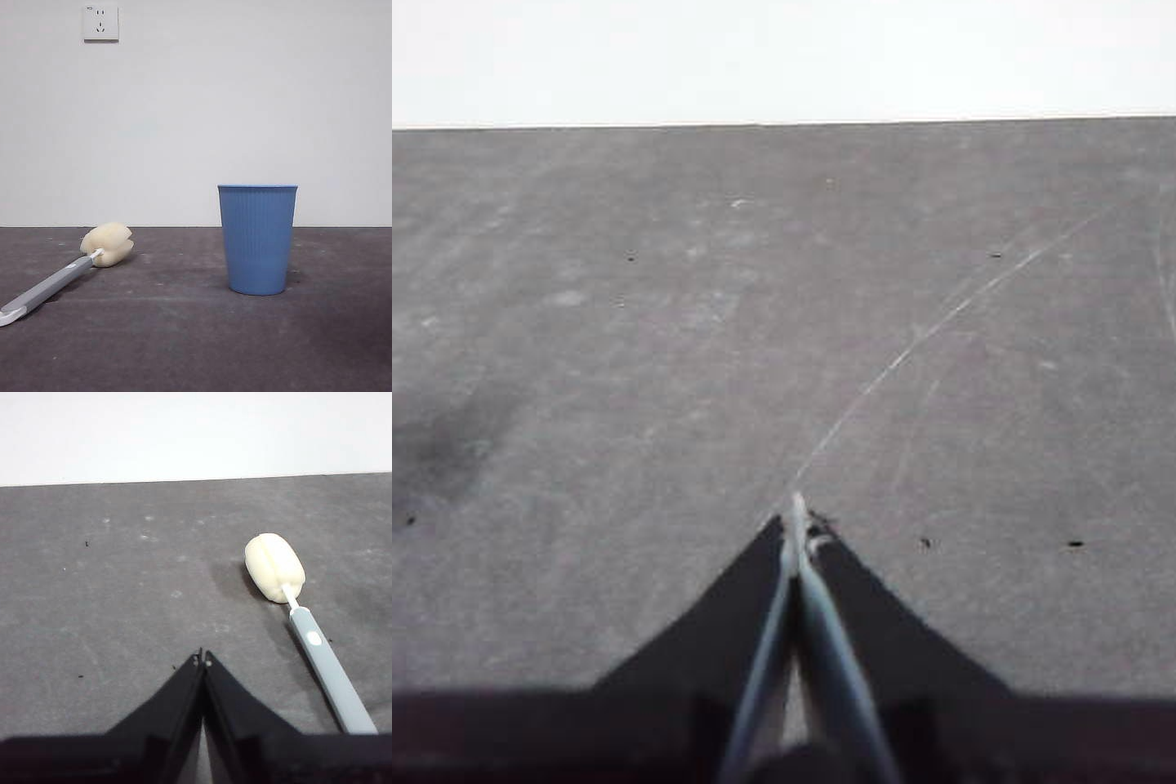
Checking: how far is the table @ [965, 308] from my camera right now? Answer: Close to 43.5 cm.
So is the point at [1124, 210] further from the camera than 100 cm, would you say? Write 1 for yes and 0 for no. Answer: 0
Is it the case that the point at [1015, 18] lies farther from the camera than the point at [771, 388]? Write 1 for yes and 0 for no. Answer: 1
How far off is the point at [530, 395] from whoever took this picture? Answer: I'd say 38.5 cm.
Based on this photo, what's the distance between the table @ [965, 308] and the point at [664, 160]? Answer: They're about 32.8 cm apart.
